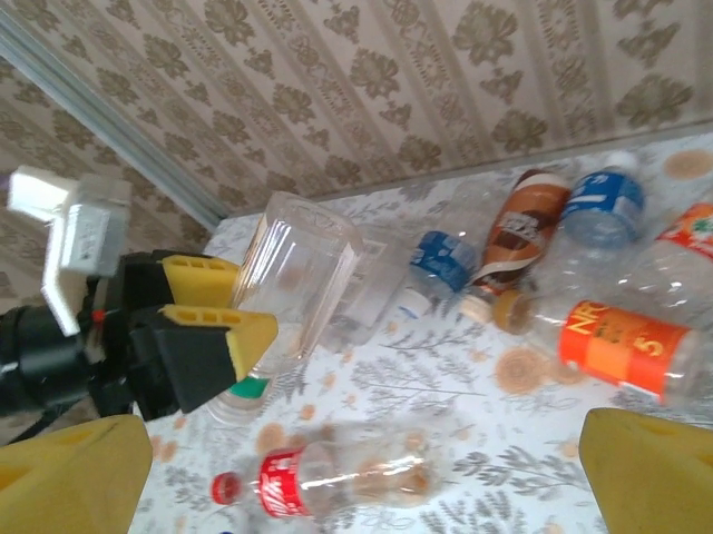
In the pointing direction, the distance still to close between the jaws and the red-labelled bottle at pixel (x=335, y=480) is 20.1 cm.
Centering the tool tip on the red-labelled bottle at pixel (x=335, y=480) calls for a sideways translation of 2.1 cm left.
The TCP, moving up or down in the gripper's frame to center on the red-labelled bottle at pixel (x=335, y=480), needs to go 26.5 cm down.
